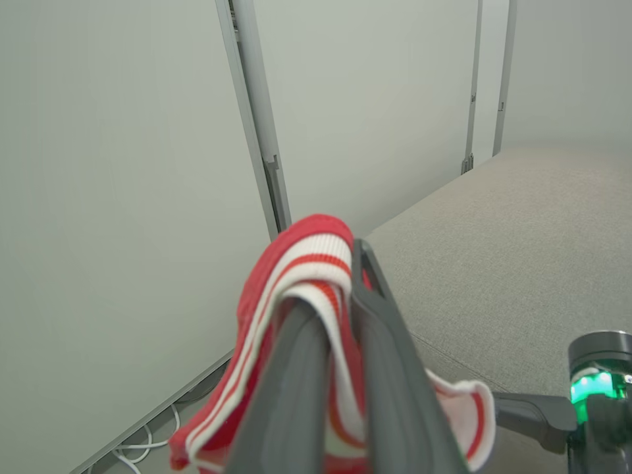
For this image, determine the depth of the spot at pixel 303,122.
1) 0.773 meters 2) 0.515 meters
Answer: 1
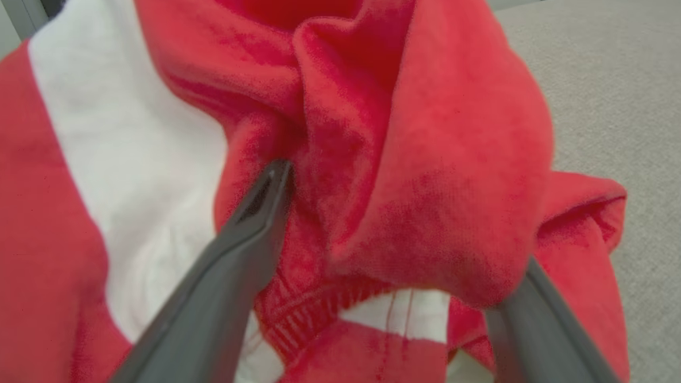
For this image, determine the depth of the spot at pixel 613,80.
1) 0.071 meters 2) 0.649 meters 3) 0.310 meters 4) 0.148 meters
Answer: 3
